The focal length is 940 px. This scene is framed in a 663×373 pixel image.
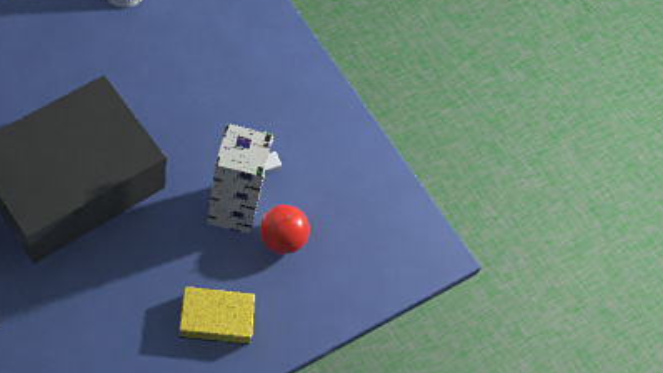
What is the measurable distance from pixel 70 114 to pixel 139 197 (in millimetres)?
161

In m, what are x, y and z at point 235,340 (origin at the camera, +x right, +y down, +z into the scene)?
(-0.135, 0.216, 1.326)

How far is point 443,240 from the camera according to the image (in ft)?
4.833

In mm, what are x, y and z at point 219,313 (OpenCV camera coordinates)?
(-158, 179, 1322)

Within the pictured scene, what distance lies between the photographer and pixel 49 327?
1301mm

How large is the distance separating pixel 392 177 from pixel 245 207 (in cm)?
27.6

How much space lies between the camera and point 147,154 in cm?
134.3

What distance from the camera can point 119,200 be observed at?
1.357 metres

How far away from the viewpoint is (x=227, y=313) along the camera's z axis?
4.346 feet

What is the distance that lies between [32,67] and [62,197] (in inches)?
12.22

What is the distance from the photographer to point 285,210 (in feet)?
4.518

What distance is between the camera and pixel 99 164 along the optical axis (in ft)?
4.337

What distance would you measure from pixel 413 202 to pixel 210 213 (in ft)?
1.066

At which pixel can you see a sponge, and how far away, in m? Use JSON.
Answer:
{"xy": [217, 315], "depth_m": 1.321}

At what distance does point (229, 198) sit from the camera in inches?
52.44
